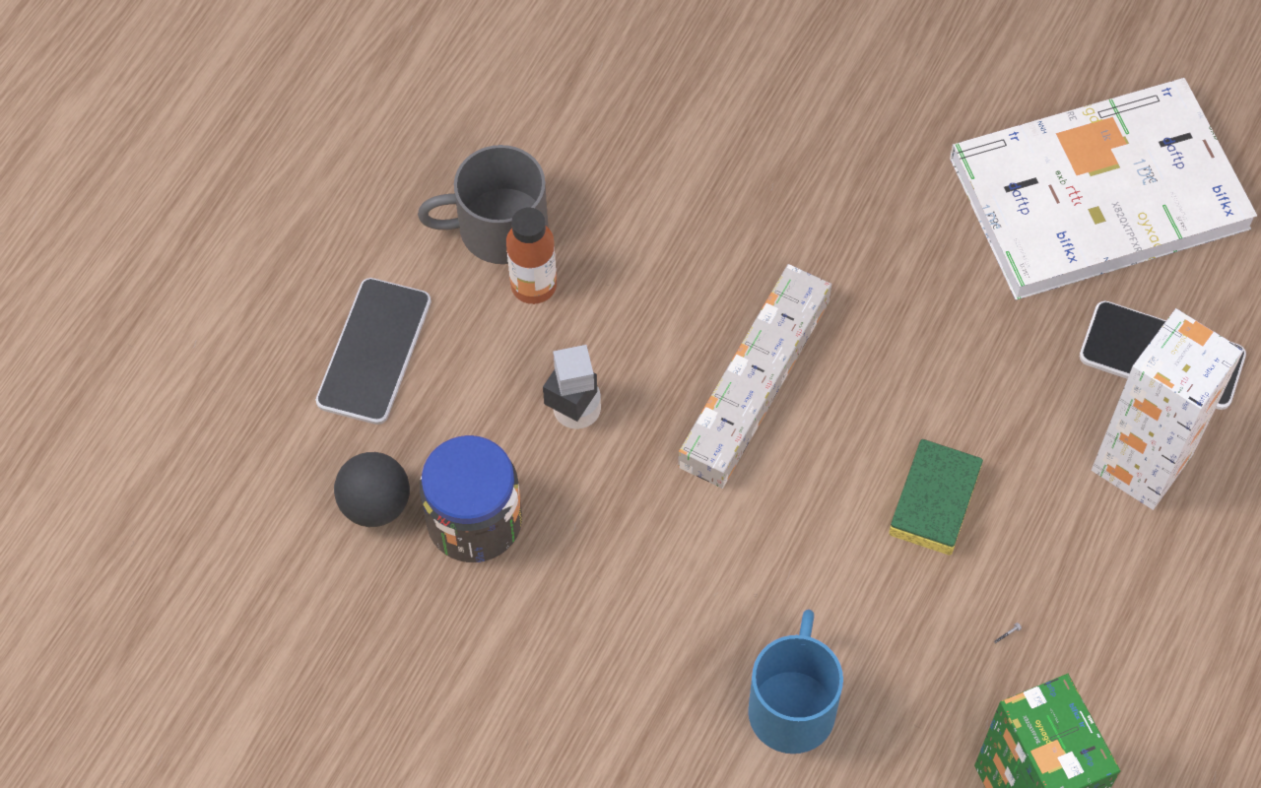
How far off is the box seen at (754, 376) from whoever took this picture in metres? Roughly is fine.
about 2.1 meters

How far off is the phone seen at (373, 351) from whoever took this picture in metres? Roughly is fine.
about 2.2 meters

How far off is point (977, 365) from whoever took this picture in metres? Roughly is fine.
about 2.2 meters

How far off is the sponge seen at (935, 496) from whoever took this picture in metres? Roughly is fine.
about 2.1 meters

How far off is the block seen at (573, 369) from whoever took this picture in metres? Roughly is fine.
about 2.1 meters

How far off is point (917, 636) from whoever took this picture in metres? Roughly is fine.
about 2.1 meters

